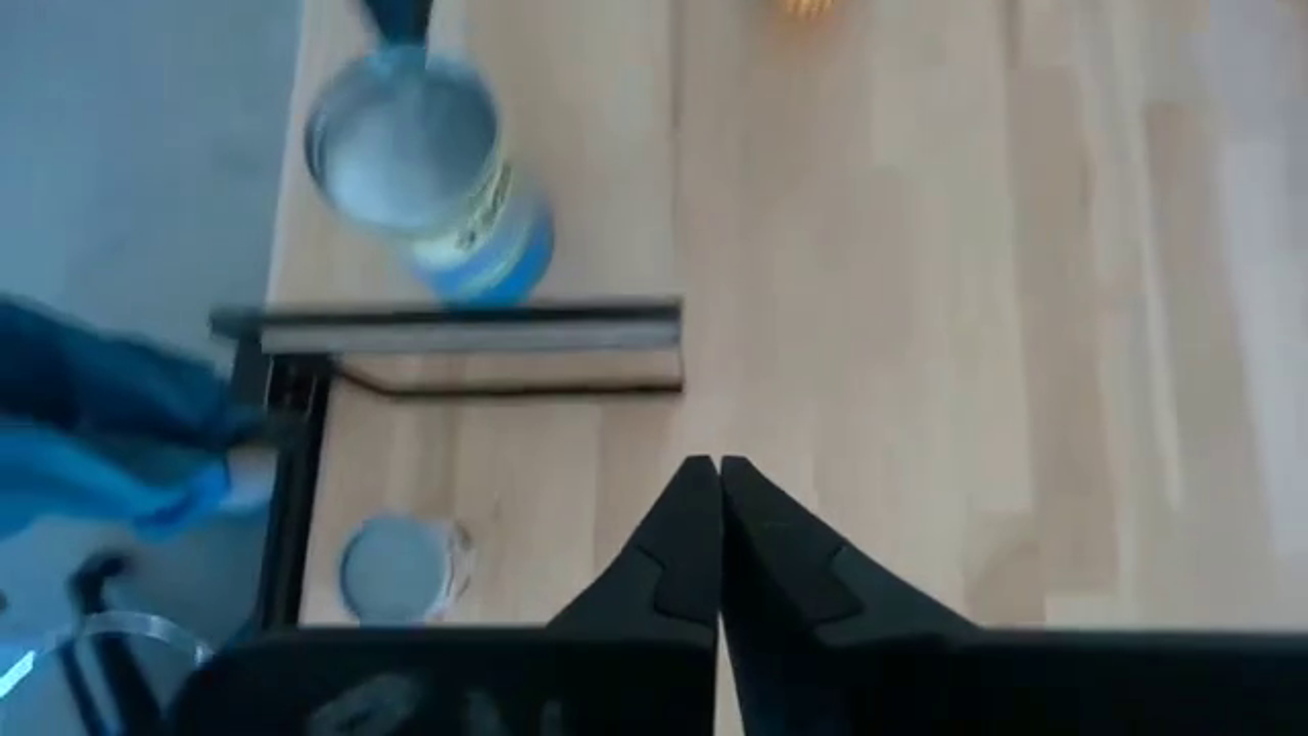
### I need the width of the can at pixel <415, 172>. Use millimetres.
57 mm

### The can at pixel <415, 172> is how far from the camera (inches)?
8.7 in

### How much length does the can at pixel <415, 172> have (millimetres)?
101 mm

